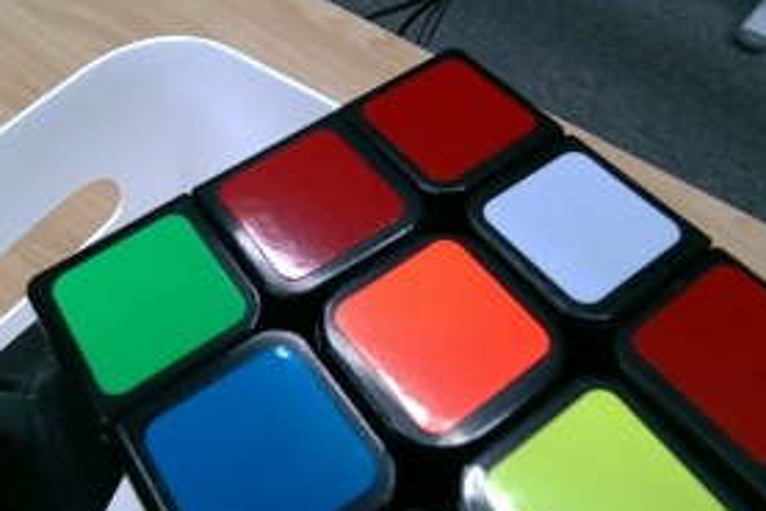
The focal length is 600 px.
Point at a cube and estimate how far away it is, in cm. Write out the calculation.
Position in the image: (441, 332)
Opposite edges: (388, 269), (499, 417)
Size in pixels = √((499 − 388)² + (417 − 269)²) = 185 px
Physical size ≈ 2.1 cm
Depth = focal length × physical size ÷ size in pixels = 600 × 2.1 ÷ 185 = 6.8 cm
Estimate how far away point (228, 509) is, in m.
0.061
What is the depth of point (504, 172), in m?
0.081
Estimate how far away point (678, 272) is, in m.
0.073
